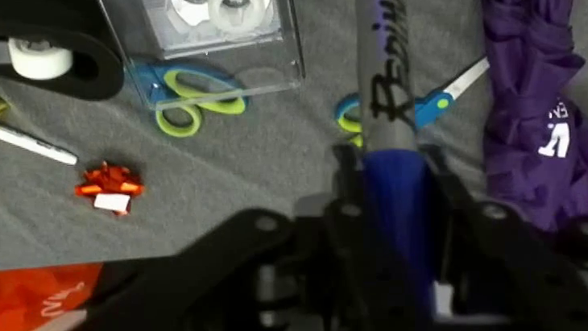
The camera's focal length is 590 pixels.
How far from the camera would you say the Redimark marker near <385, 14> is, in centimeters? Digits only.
17.6

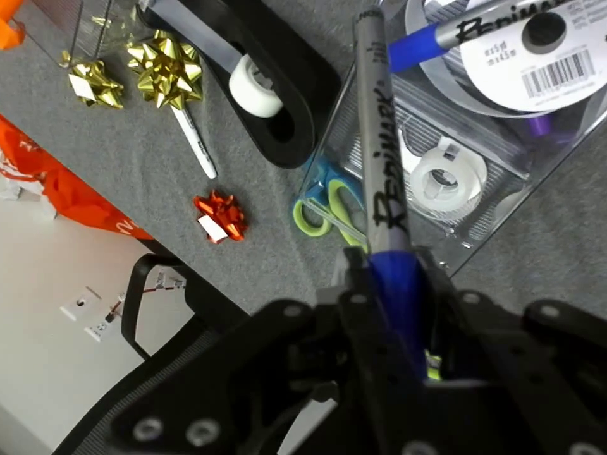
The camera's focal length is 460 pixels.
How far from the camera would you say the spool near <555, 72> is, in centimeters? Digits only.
24.2

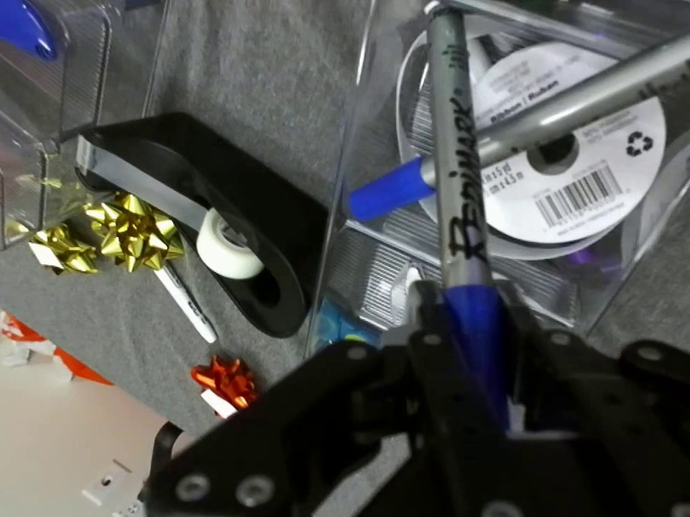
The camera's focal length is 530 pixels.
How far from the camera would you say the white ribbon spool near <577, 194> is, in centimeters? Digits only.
21.1

